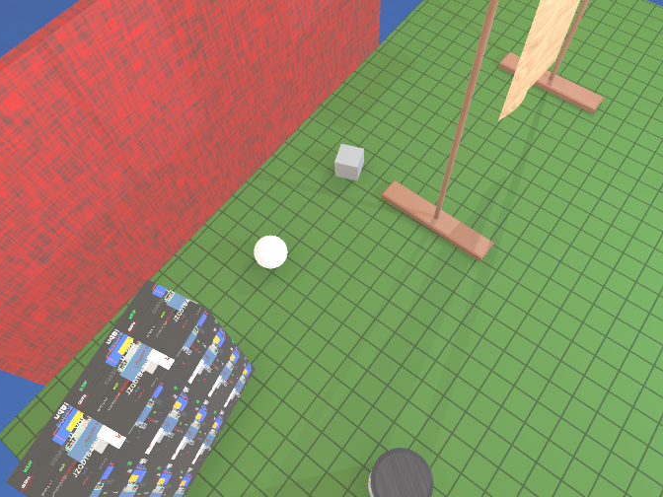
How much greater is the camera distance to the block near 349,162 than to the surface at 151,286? The gap is 27.0 centimetres.
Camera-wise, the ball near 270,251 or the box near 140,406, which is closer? That's the box.
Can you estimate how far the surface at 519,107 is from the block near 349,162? 28.4 centimetres
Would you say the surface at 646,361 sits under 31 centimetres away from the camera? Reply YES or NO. NO
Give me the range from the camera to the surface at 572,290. I'd estimate 63.1 centimetres.
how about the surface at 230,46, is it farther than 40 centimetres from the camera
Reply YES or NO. YES
